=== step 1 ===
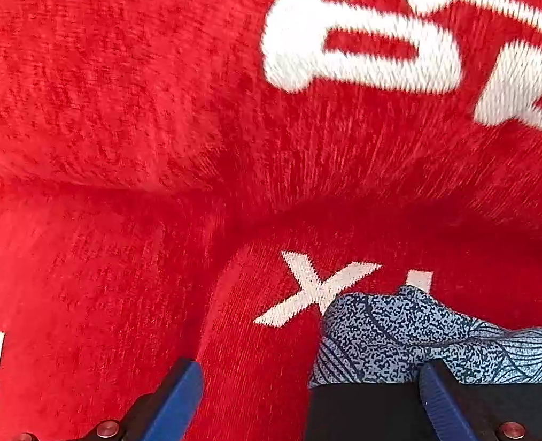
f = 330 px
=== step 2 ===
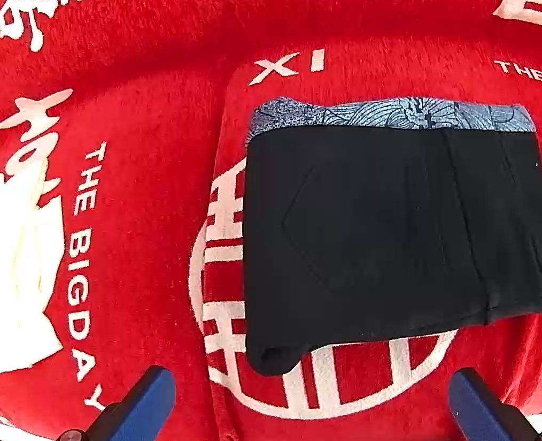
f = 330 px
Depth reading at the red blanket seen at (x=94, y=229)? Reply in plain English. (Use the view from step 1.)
The red blanket seen at (x=94, y=229) sits about 0.229 meters away.
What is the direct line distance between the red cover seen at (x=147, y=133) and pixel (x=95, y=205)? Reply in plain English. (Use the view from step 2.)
Around 0.112 meters.
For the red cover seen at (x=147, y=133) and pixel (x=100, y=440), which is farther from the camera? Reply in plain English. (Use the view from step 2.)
It's the red cover seen at (x=147, y=133).
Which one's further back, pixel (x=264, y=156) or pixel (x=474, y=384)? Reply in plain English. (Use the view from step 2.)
Pixel (x=264, y=156) sits farther back.
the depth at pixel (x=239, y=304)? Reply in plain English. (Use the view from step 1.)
Maybe 0.210 meters.
